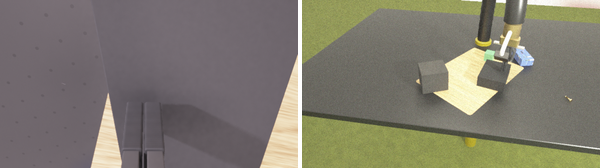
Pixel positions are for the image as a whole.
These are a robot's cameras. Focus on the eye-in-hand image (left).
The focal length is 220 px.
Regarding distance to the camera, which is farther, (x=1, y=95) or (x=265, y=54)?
(x=1, y=95)

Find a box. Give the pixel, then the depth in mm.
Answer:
[201,73], 129 mm

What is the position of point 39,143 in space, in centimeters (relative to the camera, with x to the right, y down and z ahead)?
(-11.1, 6.0, 22.9)

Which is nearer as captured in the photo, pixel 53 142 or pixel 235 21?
pixel 235 21

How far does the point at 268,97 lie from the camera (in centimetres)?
13.8

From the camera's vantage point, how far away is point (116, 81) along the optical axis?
0.433 ft

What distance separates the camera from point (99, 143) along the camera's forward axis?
9.01 inches

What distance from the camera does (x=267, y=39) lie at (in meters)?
0.12

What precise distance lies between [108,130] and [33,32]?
109 mm

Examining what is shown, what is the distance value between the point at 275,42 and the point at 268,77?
0.02 metres

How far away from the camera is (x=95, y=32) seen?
0.541ft

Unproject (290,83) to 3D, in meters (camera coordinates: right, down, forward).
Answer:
(0.119, -0.001, 0.189)

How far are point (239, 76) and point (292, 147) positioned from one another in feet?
0.51

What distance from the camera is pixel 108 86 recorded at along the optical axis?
0.13 m

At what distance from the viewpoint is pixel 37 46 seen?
0.17m

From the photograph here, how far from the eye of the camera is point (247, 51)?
12.2 cm

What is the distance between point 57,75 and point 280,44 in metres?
0.16

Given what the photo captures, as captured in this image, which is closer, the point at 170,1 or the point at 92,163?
the point at 170,1
